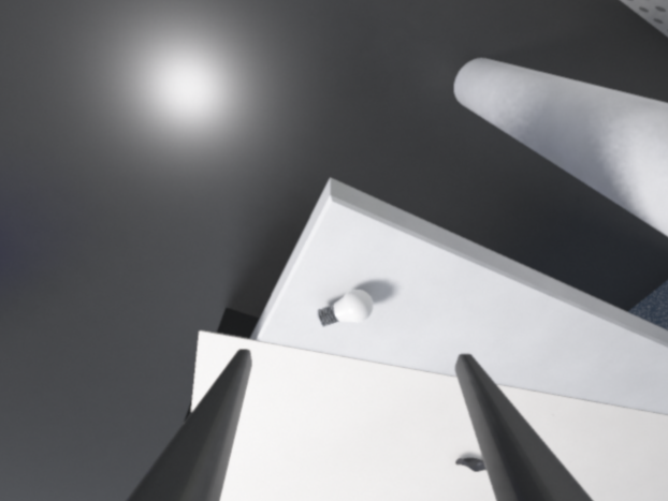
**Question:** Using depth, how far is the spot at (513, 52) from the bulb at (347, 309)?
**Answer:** About 28.1 inches apart.

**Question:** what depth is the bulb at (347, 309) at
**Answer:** That's 8.2 inches.

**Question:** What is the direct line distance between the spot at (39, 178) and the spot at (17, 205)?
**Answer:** That's roughly 4.1 inches.

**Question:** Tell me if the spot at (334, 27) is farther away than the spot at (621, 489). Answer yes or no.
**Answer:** yes

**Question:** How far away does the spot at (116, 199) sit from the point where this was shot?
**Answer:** Approximately 33.1 inches.

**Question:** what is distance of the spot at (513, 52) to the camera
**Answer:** It's 26.7 inches away.

